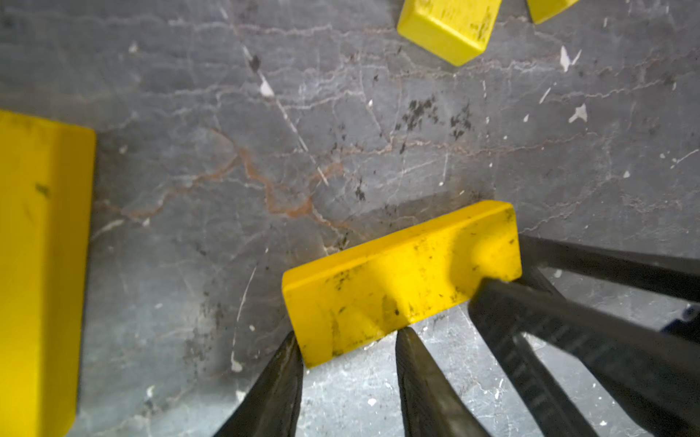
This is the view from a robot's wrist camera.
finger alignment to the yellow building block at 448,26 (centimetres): 3.2 to the right, then 10.2 up
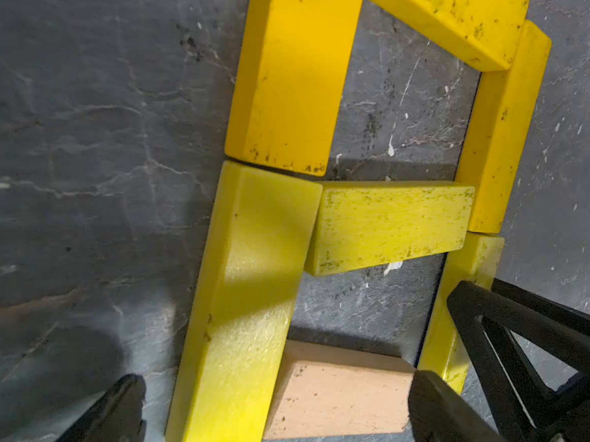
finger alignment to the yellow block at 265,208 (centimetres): 0.4 to the left, then 4.4 up
